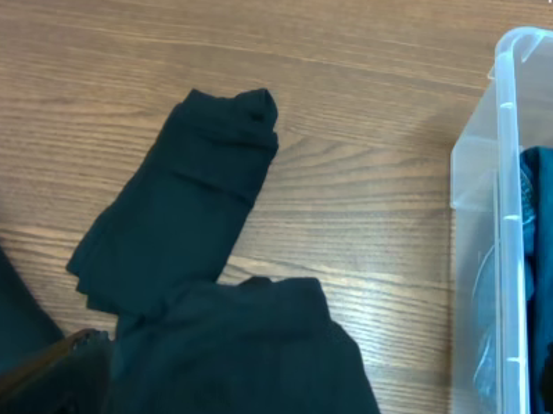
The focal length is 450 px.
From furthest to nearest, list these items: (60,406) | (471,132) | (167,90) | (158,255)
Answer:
(167,90)
(471,132)
(158,255)
(60,406)

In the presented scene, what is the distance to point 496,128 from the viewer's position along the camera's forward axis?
287 mm

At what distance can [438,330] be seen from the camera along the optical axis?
0.36 metres

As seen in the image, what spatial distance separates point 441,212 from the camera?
0.40 m

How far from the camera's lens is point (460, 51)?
46.6cm

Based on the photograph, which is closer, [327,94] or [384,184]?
[384,184]

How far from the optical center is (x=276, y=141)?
0.39 m

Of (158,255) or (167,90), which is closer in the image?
(158,255)

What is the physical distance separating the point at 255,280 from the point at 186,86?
20.2 centimetres

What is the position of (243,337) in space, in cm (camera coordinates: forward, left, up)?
(31.8, 2.2, -9.0)

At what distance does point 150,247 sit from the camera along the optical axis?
339 mm

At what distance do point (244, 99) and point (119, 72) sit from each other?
0.14m

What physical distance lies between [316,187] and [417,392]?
0.19 m

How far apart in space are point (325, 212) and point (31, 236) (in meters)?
0.24

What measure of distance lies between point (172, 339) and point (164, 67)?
0.26 metres

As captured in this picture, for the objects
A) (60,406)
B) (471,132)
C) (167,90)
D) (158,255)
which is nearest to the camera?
(60,406)

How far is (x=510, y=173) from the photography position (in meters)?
0.26

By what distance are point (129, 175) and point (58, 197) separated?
5.8 centimetres

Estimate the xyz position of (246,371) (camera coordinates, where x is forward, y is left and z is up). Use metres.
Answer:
(0.306, 0.020, -0.110)

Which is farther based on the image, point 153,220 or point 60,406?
point 153,220

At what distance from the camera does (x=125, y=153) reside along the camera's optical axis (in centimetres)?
40.8

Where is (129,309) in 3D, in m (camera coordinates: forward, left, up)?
(0.325, 0.101, -0.071)

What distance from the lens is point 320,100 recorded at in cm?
43.6
